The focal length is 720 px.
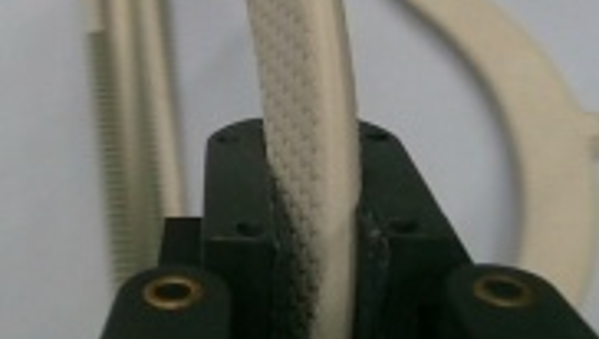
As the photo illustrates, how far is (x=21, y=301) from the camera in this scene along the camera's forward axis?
194mm

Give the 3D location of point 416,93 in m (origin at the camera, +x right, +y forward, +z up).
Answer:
(0.034, 0.215, 0.023)

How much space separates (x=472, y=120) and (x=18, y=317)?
14.0cm

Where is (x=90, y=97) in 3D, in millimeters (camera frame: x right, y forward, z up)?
(-66, 218, 23)

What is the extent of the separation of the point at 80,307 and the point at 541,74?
0.146m

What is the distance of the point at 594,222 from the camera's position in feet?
0.645

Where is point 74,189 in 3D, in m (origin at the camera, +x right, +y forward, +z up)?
(-0.067, 0.206, -0.006)

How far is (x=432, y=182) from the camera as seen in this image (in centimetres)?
20.4

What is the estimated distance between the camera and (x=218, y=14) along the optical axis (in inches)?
8.98

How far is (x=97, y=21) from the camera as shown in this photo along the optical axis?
0.229m

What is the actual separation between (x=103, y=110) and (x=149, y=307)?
0.157 metres

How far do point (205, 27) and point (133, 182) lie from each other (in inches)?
2.23

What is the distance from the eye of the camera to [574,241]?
0.638 ft

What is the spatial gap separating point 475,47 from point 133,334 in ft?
0.570

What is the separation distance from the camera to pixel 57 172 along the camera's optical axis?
0.684 ft

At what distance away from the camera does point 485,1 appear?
0.730ft

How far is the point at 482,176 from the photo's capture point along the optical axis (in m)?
0.205

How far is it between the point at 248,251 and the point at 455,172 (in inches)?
5.45
